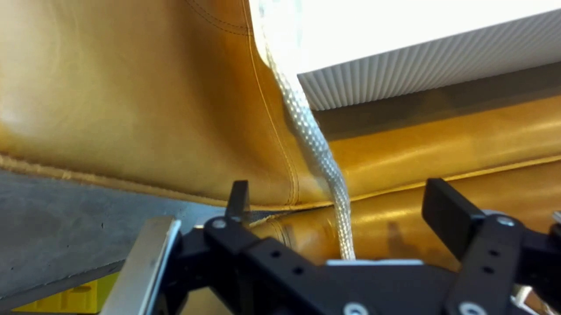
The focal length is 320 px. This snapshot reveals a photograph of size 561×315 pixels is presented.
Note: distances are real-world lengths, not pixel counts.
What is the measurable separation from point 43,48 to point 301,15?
153 mm

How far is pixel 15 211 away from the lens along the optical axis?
0.325 metres

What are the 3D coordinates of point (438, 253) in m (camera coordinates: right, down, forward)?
(0.156, 0.094, 0.318)

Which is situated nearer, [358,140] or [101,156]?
[101,156]

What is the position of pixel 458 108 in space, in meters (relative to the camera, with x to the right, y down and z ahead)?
(0.182, -0.051, 0.330)

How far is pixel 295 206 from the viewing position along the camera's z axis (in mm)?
318

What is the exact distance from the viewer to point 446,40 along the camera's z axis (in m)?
0.205

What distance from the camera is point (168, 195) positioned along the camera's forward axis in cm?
18.6

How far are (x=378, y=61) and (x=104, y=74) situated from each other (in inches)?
6.58

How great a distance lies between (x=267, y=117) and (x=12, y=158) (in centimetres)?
25.1

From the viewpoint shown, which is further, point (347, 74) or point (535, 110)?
point (535, 110)

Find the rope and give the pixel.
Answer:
[319,144]

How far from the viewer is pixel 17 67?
0.119 metres

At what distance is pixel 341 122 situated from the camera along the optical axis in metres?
0.352

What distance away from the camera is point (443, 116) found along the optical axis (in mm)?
331

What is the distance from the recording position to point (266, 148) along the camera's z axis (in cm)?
31.3

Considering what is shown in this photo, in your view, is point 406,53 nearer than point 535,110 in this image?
Yes

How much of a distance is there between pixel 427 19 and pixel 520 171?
20.5cm
